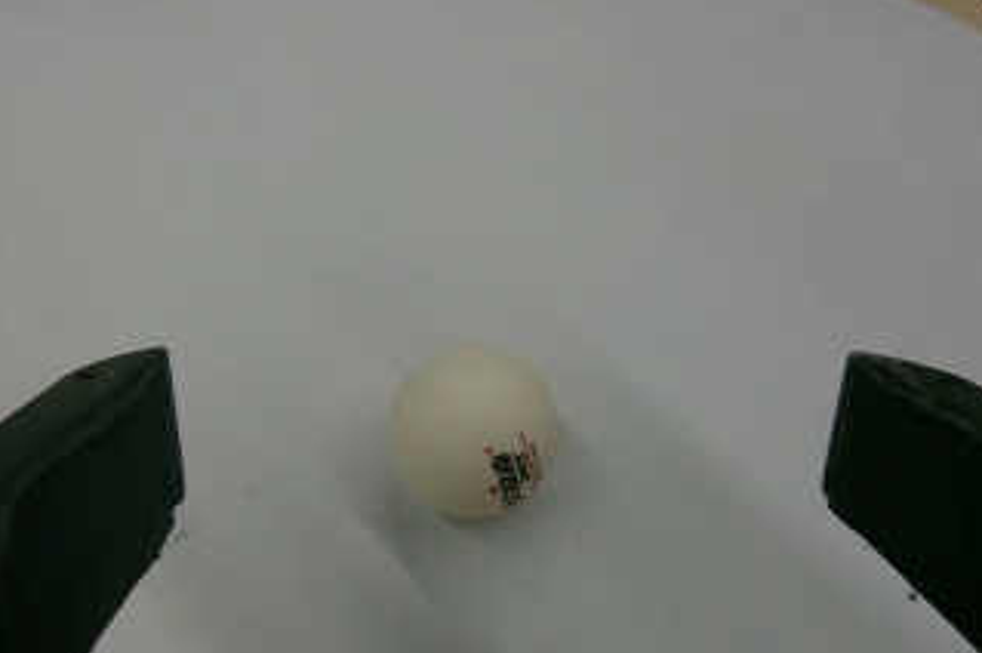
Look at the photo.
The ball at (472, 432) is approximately 3.8 cm in width.
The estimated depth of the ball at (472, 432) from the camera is 13.9 cm.
